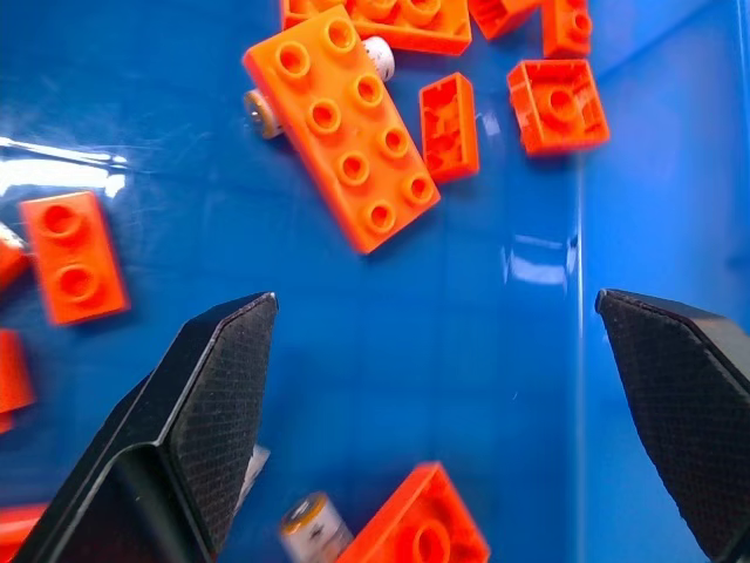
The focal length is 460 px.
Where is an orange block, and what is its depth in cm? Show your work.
Location: (341, 127)
Opposite edges: (290, 30), (395, 231)
Span in pixels = √((395 − 290)² + (231 − 30)²) = 227 px
Physical span ≈ 6.3 cm
Distance from the camera = focal length × physical span / span in pixels = 460 × 6.3 / 227 = 12.8 cm
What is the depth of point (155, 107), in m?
0.133
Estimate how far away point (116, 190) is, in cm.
12.6
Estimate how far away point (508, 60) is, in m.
0.178
